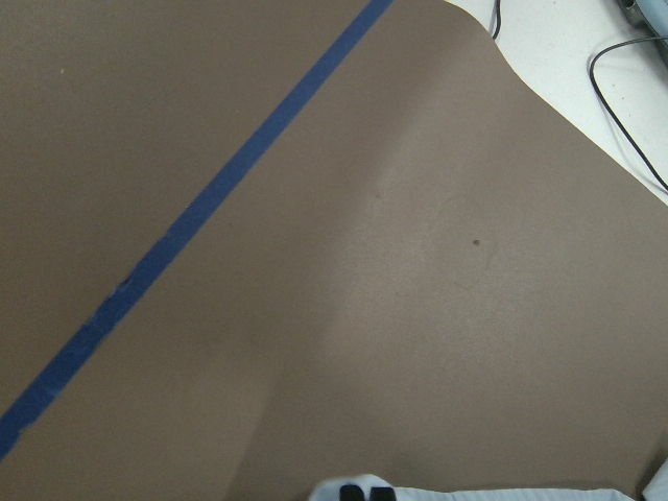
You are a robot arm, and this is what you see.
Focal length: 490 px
Query: What's the camera's distance to the spot at column 431, row 148 (inches)? No need to be exact. Return JSON.
Result: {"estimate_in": 10}
Query: What's the camera's distance to the spot at column 314, row 193 (inches)? No need to be exact. Return JSON.
Result: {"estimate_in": 9}
Query: What's the camera's distance to the spot at column 405, row 29 (inches)? No need to be exact. Return JSON.
Result: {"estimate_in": 11}
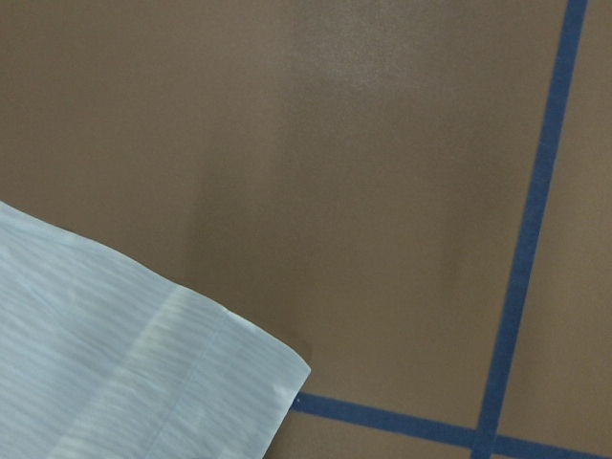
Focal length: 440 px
Query: What's the camera's distance to the spot at column 463, row 134 (inches)? No need to be exact. Return JSON.
Result: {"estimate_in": 9}
Query: What's the camera's distance to the spot at column 370, row 18 (inches)? No need to be exact. Return JSON.
Result: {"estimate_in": 9}
Query: What's the camera's distance to the spot at column 347, row 144 (inches)? No need to be exact. Return JSON.
Result: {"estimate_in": 9}
